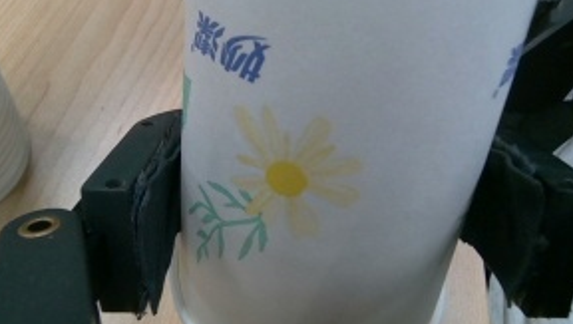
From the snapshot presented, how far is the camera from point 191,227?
8.3 centimetres

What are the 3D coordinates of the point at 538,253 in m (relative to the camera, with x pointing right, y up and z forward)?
(0.042, -0.015, 0.074)

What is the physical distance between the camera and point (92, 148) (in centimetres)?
22.2

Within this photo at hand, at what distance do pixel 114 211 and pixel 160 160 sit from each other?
15 mm

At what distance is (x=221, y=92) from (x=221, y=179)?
0.015 metres

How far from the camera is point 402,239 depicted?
0.239ft

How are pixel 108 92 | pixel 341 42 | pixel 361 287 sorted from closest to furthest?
pixel 341 42, pixel 361 287, pixel 108 92

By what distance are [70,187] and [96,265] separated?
156 millimetres

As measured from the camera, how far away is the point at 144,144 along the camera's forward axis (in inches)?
3.32

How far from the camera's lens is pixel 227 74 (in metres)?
0.062

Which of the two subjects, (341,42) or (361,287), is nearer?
(341,42)

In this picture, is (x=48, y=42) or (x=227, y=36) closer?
(x=227, y=36)

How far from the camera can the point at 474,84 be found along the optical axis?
61mm

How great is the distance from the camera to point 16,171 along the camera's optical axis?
199 millimetres

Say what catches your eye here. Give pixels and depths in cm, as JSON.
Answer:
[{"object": "cup", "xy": [329, 146], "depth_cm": 6.3}]

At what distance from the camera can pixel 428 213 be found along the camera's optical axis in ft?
0.236

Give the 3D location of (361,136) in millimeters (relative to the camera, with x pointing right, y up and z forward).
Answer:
(11, 4, 61)
